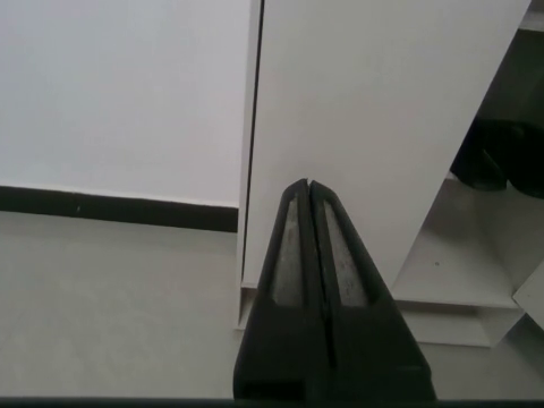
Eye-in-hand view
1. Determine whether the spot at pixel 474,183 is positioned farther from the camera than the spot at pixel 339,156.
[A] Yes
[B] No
A
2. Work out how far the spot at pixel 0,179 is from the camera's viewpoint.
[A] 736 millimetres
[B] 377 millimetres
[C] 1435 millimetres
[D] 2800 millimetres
A
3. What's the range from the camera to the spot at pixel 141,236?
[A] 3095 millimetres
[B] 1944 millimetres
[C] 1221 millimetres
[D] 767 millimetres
D
